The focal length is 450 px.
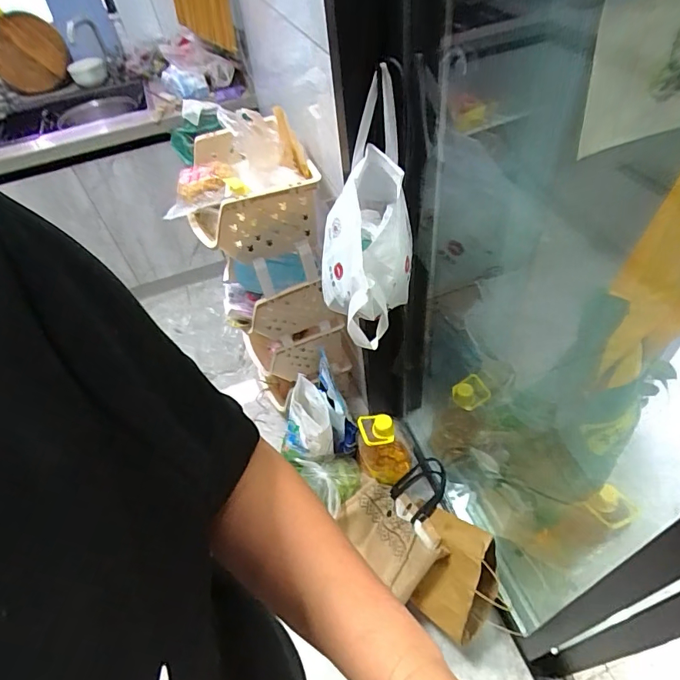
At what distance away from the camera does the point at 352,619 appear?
0.27 m

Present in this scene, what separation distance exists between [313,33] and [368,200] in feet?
0.97

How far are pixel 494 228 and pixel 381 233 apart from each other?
240mm

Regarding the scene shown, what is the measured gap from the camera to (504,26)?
190.4 centimetres

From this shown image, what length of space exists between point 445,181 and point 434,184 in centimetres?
2.0

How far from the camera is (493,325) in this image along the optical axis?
166.7 cm

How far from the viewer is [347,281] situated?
0.82m

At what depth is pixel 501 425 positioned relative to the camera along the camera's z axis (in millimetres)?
1437

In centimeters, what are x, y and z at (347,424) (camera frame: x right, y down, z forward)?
(2.2, 24.9, 133.8)

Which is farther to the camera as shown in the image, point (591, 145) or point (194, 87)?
point (194, 87)

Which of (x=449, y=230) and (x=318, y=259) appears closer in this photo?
(x=449, y=230)

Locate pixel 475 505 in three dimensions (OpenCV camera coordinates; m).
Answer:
(0.424, 0.518, 1.424)

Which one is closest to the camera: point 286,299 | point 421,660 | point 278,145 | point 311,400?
point 421,660

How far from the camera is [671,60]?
2.048ft

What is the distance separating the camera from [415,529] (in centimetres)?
118.9

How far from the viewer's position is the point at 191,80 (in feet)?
4.93

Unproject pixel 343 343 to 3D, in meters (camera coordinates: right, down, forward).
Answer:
(0.012, 0.012, 1.520)

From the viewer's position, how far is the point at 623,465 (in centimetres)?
148.5

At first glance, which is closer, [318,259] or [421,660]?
[421,660]

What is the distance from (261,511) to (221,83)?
152.1 centimetres

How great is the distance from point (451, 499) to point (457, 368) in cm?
45.1

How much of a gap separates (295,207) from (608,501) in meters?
0.98

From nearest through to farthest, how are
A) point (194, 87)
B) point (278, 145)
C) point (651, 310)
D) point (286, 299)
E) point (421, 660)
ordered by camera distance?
point (421, 660), point (651, 310), point (278, 145), point (286, 299), point (194, 87)
